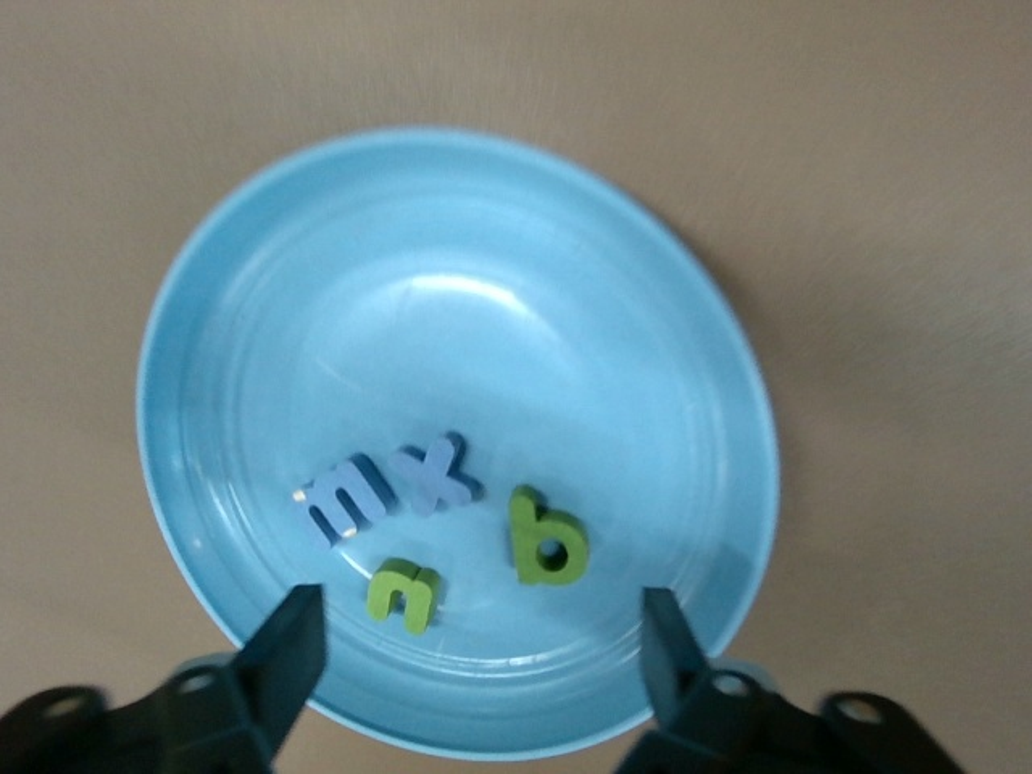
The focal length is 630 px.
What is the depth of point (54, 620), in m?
0.272
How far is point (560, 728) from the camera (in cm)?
20.3
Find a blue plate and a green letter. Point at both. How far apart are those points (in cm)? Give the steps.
Blue plate: at (407, 286), depth ≈ 19.2 cm
Green letter: at (550, 540), depth ≈ 20.4 cm
Difference across the image ≈ 9.3 cm
Depth difference = 20.4 - 19.2 = 1.2 cm
Distance = √(difference across the image² + depth difference²) = √(9.3² + 1.2²) = 9.4 cm
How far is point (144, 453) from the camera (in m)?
0.203
